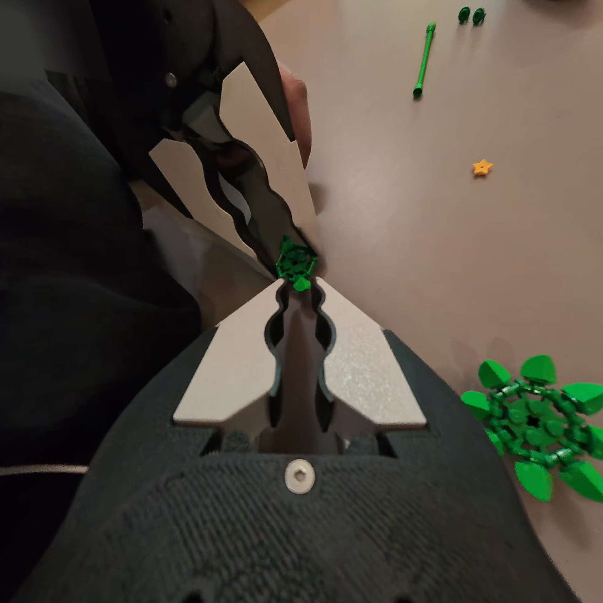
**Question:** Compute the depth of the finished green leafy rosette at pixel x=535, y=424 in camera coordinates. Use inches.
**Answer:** 3.8 inches

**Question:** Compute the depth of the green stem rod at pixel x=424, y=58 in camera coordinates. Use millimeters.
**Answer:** 190 millimeters

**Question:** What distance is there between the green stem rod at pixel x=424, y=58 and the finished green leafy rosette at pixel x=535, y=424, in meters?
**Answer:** 0.248 meters

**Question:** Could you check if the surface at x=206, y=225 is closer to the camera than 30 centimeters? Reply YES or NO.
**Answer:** YES

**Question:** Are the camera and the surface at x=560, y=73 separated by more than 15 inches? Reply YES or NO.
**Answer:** NO

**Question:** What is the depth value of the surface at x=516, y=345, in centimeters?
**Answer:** 12.1 centimeters

